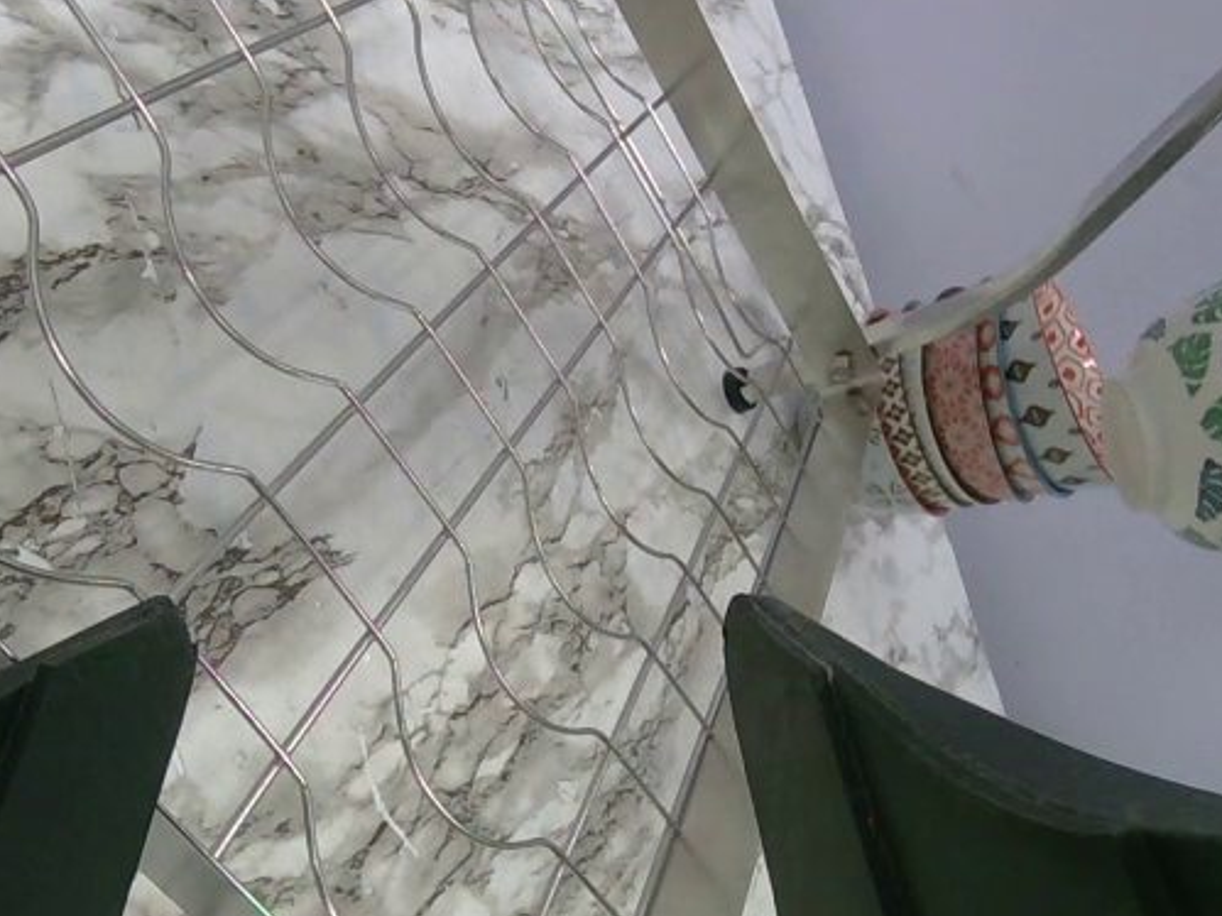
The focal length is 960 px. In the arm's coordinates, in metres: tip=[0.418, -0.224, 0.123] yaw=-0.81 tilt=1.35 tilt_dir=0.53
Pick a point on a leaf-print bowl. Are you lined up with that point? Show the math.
Leaf-print bowl: at (1188, 410)
Where the gripper would land if it went straight down: (118, 703)
Error right in the image ≈ 0.275 m
Error up in the image ≈ 0.109 m
Image right, in the arm's axes = (cos(yaw), sin(yaw)) = (cos(-0.81), sin(-0.81)) = (0.689, -0.724)
Image up, in the arm's axes = (-sin(yaw), cos(yaw)) = (0.724, 0.689)
Move = error right × image right + error up × image up = 0.275 × (0.689, -0.724) + 0.109 × (0.724, 0.689) = (0.268, -0.124) m
New position = tip + move = (0.418, -0.224) + (0.268, -0.124) = (0.686, -0.348) m
Length of the move = √(0.268² + (-0.124)²) = 0.295 m
Lined up (within 0.02 m)? 0.295 ≥ 0.02, so no
